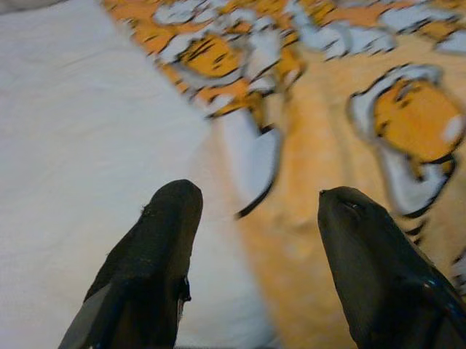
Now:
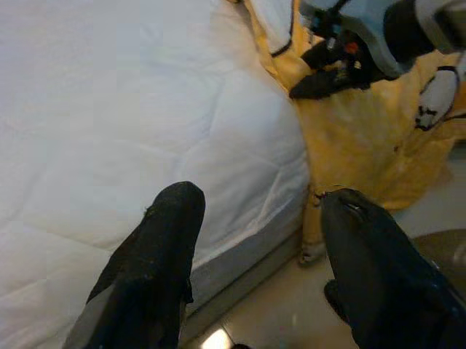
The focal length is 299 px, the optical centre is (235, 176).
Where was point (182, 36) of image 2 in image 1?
[164, 174]
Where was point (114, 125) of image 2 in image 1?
[52, 278]
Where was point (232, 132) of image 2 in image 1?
hidden
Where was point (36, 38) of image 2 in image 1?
[37, 161]
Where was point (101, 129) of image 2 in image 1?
[37, 282]
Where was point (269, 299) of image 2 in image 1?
out of view
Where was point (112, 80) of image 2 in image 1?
[76, 219]
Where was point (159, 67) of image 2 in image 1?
[127, 210]
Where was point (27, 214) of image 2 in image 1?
out of view
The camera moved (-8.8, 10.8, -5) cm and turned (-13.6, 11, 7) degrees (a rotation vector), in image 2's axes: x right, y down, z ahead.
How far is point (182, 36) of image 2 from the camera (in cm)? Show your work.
In image 1: (164, 174)
Lens distortion: small
With the camera's turn undone = (164, 174) rotated by (13.6, -11, -7) degrees = (92, 112)
Parallax in x = 92 − 182 = -90 px
Pixels from centre = 92 − 235 = -143 px
Depth = (focal length × move right − pixels from centre × move ahead) ÷ parallax = (299 × (-8.8) − (-143) × (-5)) ÷ (-90) = (-2631.2 − 715) ÷ (-90) = -3346.2 ÷ (-90) = 37.2 cm
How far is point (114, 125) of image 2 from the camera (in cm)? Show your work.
In image 1: (52, 278)
Lens distortion: small
With the camera's turn undone = (52, 278) rotated by (13.6, -11, -7) degrees = (-11, 239)
Parallax in x = -11 − 114 = -125 px
Pixels from centre = -11 − 235 = -246 px
Depth = (focal length × move right − pixels from centre × move ahead) ÷ parallax = (299 × (-8.8) − (-246) × (-5)) ÷ (-125) = (-2631.2 − 1230) ÷ (-125) = -3861.2 ÷ (-125) = 30.9 cm
